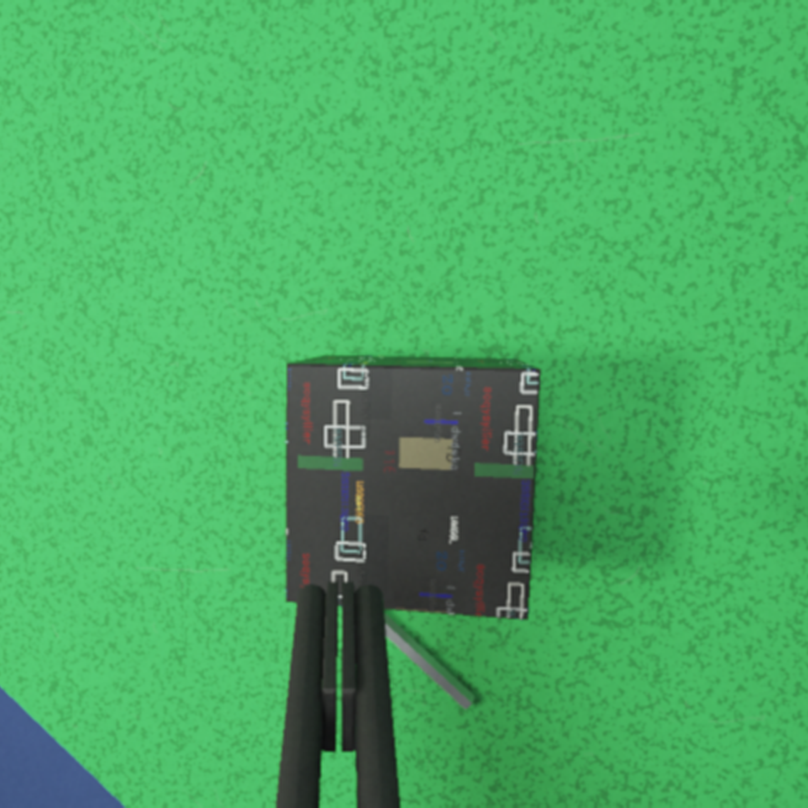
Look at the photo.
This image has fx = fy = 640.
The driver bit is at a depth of 25.7 centimetres.
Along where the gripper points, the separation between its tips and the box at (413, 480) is 6.7 centimetres.
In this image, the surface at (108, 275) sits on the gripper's left.
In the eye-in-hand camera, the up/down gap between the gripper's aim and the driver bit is 11.0 centimetres down.
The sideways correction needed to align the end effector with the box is 2.1 centimetres to the right.
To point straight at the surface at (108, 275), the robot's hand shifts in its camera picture up.
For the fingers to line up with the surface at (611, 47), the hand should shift 9.6 centimetres to the right.
